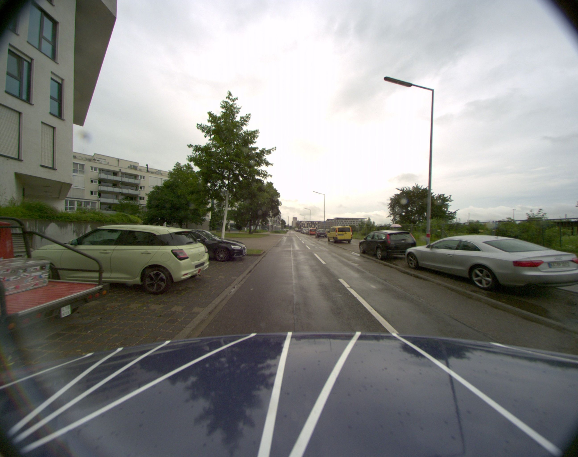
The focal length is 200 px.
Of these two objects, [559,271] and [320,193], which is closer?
[559,271]

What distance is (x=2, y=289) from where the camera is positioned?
8.71ft

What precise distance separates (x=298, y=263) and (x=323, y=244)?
38.4ft

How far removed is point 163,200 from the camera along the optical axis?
37.2 metres

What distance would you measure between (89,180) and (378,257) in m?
62.2

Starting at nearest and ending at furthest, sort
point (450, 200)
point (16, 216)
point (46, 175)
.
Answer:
point (16, 216)
point (46, 175)
point (450, 200)

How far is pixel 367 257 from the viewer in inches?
485

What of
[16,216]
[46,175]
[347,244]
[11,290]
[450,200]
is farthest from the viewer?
[450,200]

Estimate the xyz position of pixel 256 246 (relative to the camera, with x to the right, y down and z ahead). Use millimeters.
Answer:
(-2985, 1385, 17932)

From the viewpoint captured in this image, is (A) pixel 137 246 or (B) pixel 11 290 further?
(A) pixel 137 246

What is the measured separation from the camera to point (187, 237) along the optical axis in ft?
18.1

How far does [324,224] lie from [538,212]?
90.1 ft

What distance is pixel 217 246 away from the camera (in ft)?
29.2

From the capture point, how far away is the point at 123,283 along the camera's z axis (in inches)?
172

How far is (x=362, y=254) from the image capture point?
13357mm

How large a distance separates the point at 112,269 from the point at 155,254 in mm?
904

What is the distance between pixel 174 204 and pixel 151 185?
22.3 metres

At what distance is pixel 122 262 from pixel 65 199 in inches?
899

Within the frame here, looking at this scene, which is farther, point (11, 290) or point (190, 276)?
point (190, 276)

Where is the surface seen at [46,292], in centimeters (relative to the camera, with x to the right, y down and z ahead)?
(-390, 99, 325)

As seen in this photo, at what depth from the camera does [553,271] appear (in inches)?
176

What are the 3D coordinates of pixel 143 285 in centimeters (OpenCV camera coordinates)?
(-317, 118, 438)

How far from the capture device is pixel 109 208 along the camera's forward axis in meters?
52.8
